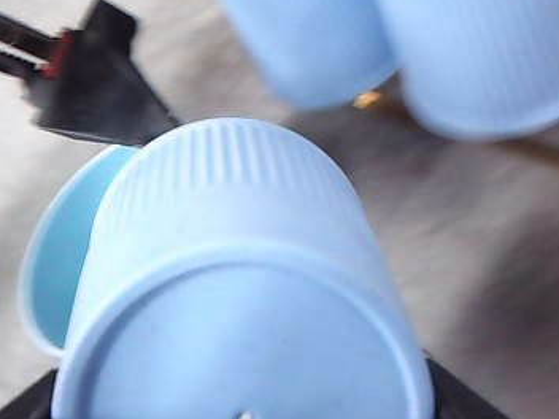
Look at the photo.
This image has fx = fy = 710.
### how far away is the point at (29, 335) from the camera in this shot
roughly 42.8 cm

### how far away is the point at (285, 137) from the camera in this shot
roughly 15.0 cm

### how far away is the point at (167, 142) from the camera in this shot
roughly 15.1 cm

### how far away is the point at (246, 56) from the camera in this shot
roughly 44.7 cm

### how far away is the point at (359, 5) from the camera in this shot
roughly 27.7 cm

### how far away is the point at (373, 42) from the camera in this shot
roughly 28.9 cm

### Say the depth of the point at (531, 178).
roughly 29.6 cm

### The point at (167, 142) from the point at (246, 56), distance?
roughly 30.7 cm

